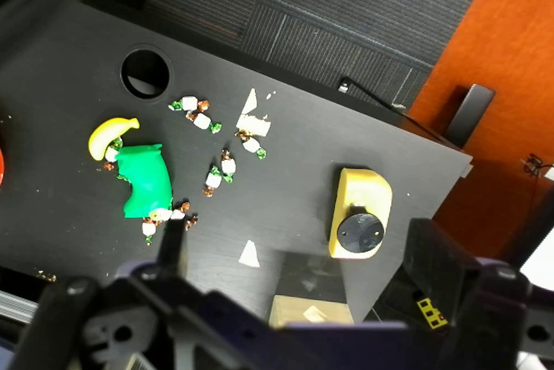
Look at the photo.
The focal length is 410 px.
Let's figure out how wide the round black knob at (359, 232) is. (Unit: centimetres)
Close to 7.0 centimetres.
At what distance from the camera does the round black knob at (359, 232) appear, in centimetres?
Depth: 62.2 centimetres.
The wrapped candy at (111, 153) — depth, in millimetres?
The camera is 653 millimetres from the wrapped candy at (111, 153).
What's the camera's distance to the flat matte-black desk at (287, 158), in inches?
Close to 26.2 inches.
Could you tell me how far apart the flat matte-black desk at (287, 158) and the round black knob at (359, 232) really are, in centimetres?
Estimated: 16.1 centimetres.
